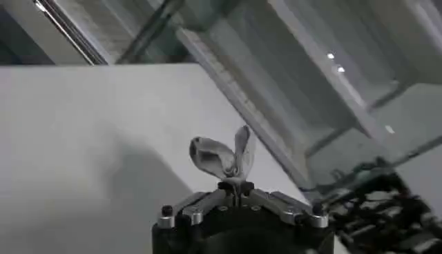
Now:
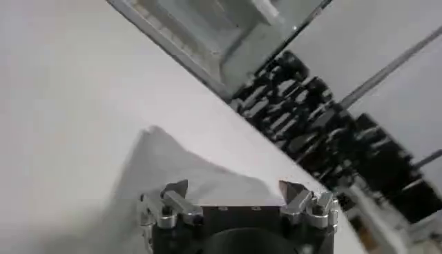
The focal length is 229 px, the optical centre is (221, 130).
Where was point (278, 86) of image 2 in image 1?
[367, 195]
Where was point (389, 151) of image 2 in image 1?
out of view
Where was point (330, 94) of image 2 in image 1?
[431, 216]
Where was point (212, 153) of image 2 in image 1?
out of view
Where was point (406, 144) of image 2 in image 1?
out of view
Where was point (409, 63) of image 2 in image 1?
out of view
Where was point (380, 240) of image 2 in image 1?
out of view
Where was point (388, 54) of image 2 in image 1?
out of view
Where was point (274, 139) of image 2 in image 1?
[350, 245]
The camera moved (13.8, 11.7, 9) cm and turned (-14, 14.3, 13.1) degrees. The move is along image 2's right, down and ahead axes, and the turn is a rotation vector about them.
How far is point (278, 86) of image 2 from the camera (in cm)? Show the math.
In image 1: (367, 195)
Lens distortion: small
Without the rotation = (367, 195) rotated by (14, -14.3, -13.1) degrees = (298, 110)
Shift in y = 110 - 86 = 24 px
Pixels from centre = 110 - 130 = -20 px
Depth = (focal length · move down - pixels from centre · move ahead) / shift = (229 · 11.7 - (-20) · 9) / 24 = (2679.3 - (-180)) / 24 = 2859.3 / 24 = 119.1 cm
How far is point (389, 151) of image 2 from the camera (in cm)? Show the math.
In image 1: out of view, so can't triangulate
Depth ≈ 160.5 cm
